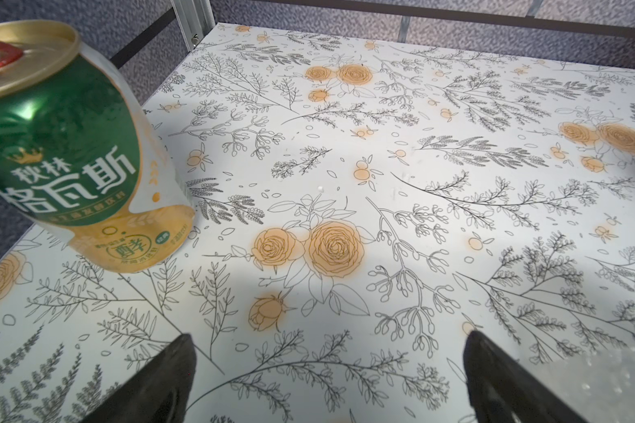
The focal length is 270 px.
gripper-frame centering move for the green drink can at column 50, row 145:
10 cm to the left, then 6 cm up
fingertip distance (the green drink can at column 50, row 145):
12 cm
